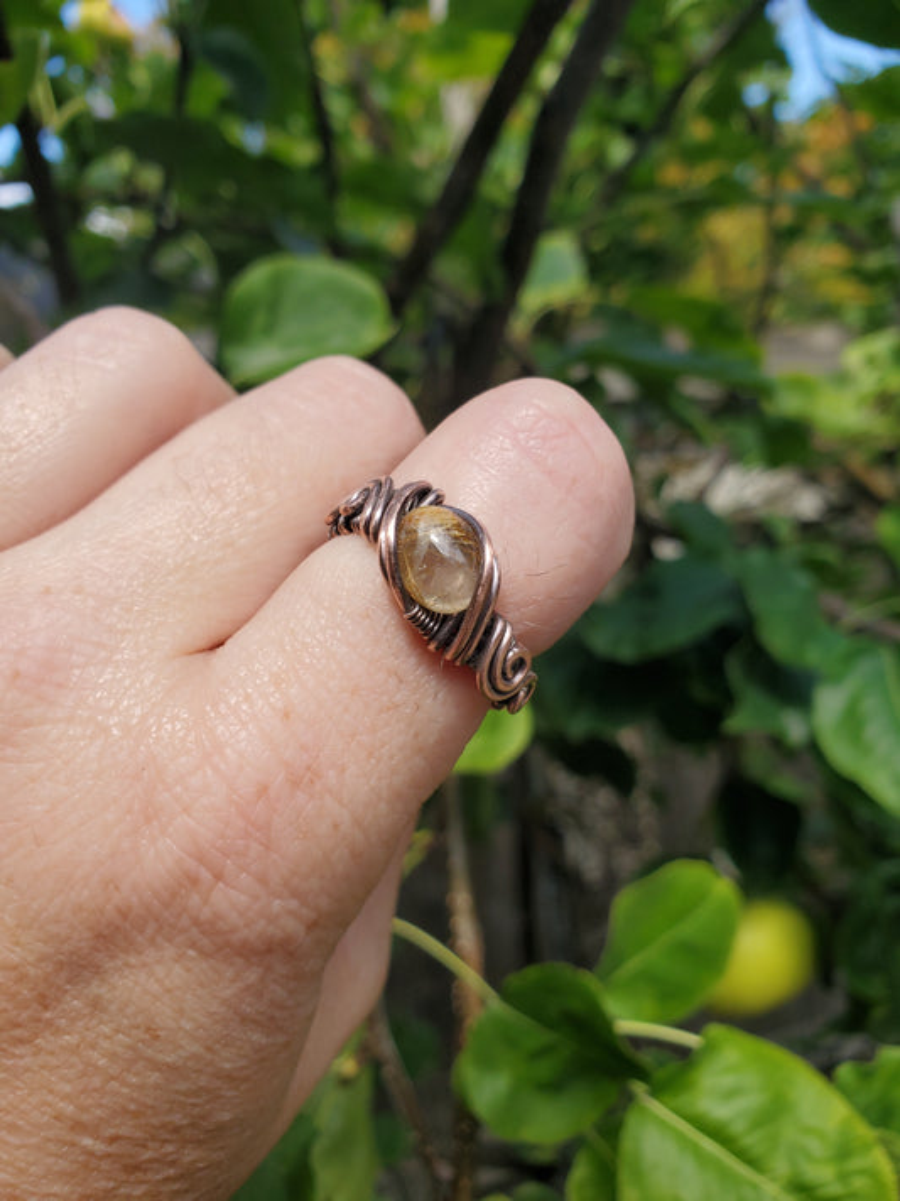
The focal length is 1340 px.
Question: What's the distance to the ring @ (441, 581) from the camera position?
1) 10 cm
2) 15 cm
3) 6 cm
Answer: 1

